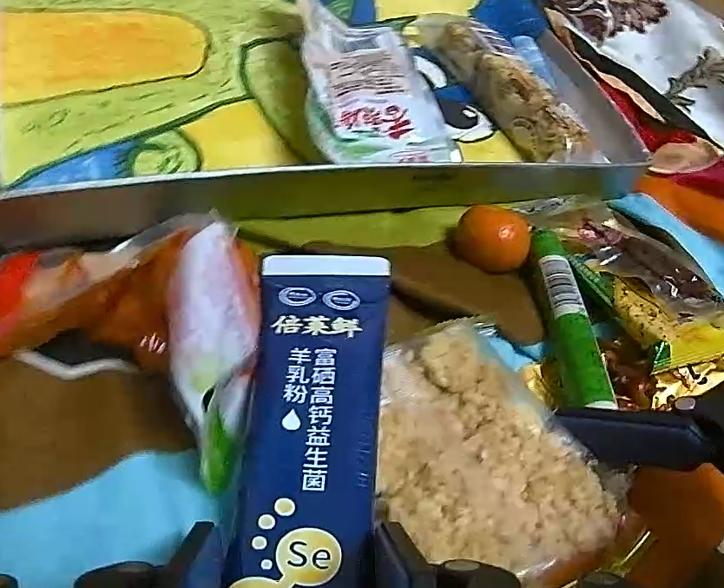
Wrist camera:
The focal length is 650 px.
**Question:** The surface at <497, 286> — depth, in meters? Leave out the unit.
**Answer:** 0.273

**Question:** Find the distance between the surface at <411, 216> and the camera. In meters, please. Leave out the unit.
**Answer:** 0.298

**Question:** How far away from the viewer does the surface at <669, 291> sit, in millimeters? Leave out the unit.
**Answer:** 253

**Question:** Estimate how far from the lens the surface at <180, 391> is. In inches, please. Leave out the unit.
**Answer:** 6.2

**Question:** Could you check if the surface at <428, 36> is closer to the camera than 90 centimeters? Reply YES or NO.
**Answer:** YES

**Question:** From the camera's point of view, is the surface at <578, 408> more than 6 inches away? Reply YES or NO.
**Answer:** YES

